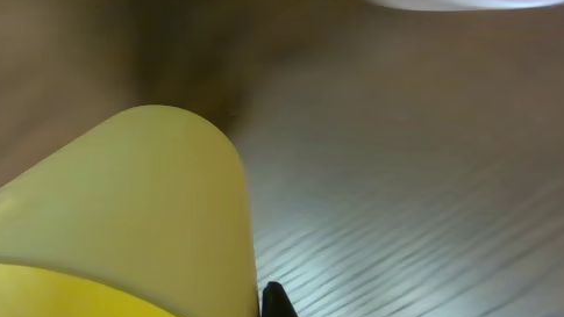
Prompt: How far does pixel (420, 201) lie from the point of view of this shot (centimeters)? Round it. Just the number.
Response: 18

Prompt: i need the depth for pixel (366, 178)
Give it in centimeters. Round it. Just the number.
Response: 18

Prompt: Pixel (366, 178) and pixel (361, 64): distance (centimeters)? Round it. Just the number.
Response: 5

